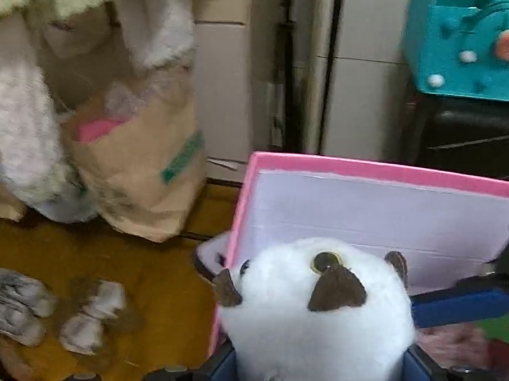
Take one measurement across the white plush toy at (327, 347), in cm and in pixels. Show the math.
Actual size ~ 6.2 cm
Edges: (238, 363), (415, 333)
Size in the image = sqrt((415 - 238)**2 + (363 - 333)**2) = 180 px
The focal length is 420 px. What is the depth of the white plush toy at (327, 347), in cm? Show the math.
Distance from the camera = focal length * actual size / size in the image = 420 * 6.2 / 180 = 14.5 cm
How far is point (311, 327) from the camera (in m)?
0.133
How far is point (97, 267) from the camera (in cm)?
106.4
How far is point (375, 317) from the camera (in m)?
0.136
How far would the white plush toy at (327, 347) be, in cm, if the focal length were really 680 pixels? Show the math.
Distance from the camera = focal length * actual size / size in the image = 680 * 6.2 / 180 = 23.4 cm
